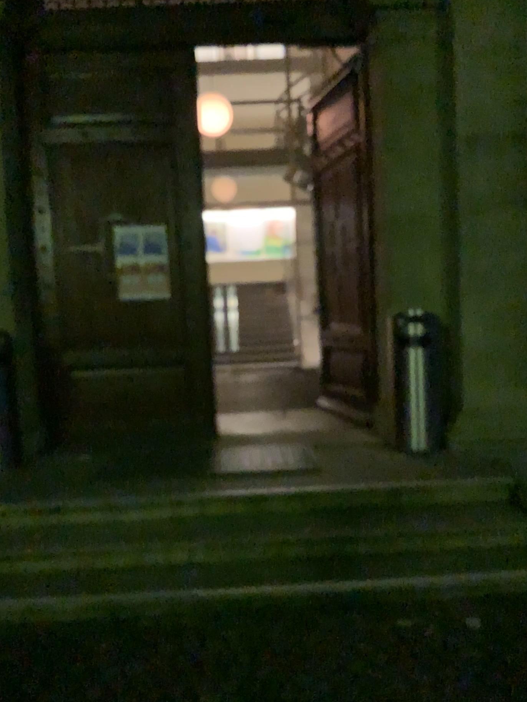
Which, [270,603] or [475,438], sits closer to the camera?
[270,603]

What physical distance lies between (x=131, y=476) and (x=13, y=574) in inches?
40.8

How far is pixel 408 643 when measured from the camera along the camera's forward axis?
2.84m

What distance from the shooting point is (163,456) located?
15.2 ft

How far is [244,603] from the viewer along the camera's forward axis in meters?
3.19

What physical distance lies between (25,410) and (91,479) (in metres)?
0.91

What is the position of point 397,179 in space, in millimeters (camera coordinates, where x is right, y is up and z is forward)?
(1054, 1354, 4927)

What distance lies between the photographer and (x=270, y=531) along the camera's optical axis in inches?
144

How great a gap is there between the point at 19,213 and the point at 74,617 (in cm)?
320

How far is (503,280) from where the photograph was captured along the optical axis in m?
4.64

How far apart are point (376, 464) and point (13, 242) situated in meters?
3.24

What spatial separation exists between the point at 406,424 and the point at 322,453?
2.15 ft

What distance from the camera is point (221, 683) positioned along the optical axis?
2609 millimetres

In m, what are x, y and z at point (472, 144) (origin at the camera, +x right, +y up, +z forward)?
(1.53, 1.52, 4.59)

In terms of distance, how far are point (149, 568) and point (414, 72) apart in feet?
13.3

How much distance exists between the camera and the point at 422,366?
185 inches

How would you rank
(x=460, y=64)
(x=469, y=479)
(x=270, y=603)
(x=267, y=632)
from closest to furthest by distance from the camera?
1. (x=267, y=632)
2. (x=270, y=603)
3. (x=469, y=479)
4. (x=460, y=64)

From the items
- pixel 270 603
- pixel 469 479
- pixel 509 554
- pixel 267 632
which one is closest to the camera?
pixel 267 632

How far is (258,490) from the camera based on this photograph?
13.2 feet

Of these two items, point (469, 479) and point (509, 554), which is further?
point (469, 479)

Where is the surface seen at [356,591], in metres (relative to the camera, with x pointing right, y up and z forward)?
(0.48, -1.24, 3.23)

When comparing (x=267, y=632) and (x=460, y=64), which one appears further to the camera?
(x=460, y=64)

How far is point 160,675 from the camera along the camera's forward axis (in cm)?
268
